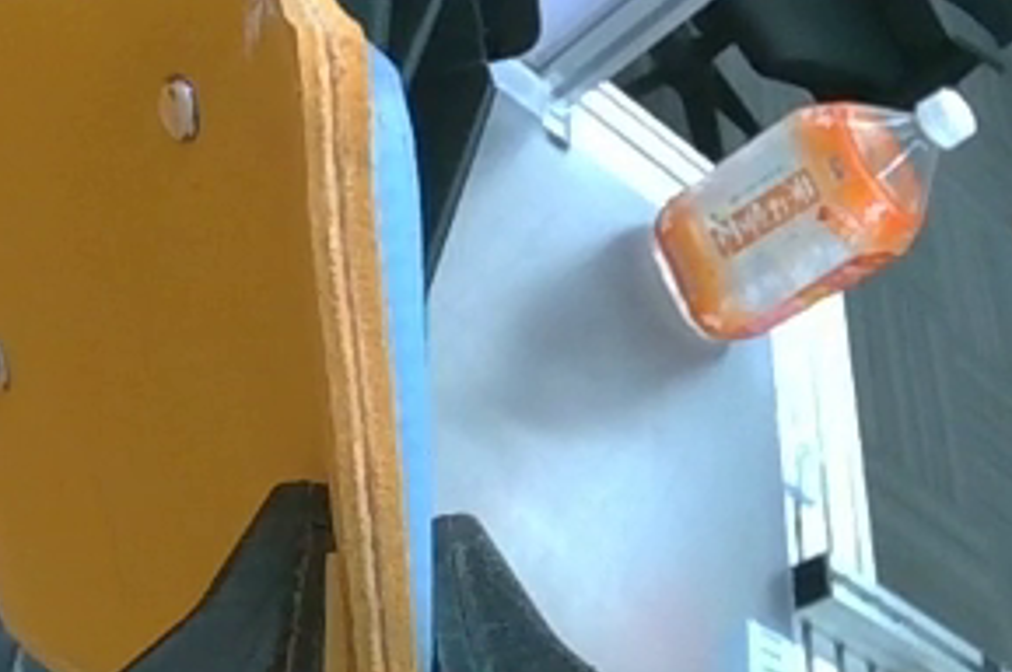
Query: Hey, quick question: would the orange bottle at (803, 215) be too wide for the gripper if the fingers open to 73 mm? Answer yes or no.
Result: Yes
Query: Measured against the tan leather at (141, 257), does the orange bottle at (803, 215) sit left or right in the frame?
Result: Right
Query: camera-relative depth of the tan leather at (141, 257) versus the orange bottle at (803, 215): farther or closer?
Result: Closer
